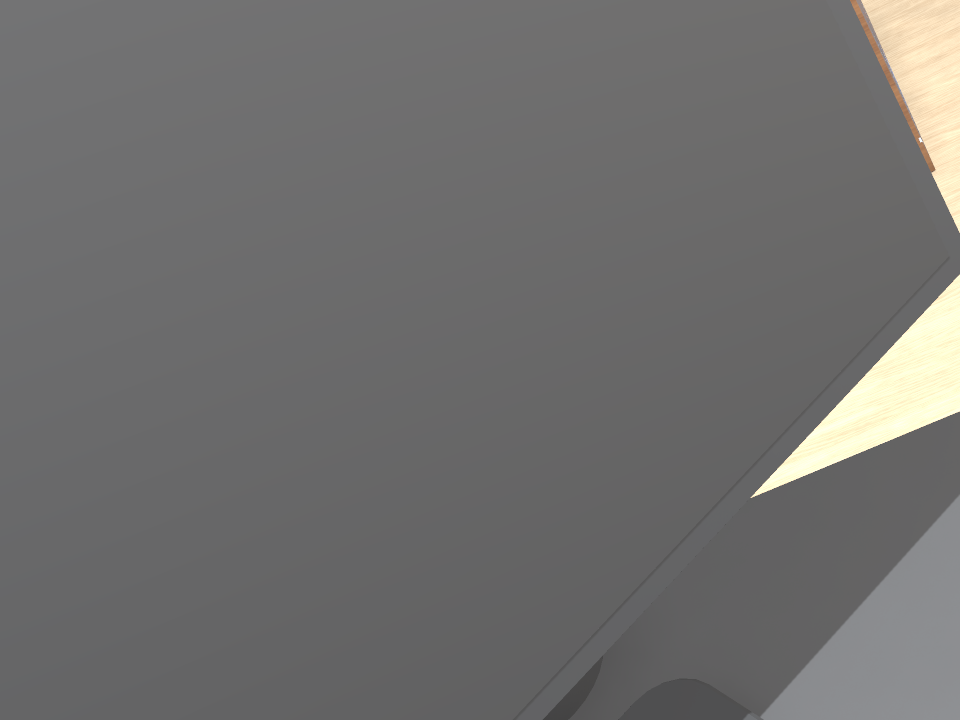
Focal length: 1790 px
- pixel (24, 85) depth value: 47.4 cm.
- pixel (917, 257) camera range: 67.5 cm.
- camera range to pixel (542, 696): 63.3 cm.
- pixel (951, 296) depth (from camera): 196.7 cm.
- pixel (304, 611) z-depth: 56.8 cm.
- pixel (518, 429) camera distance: 59.4 cm.
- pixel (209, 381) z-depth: 52.7 cm.
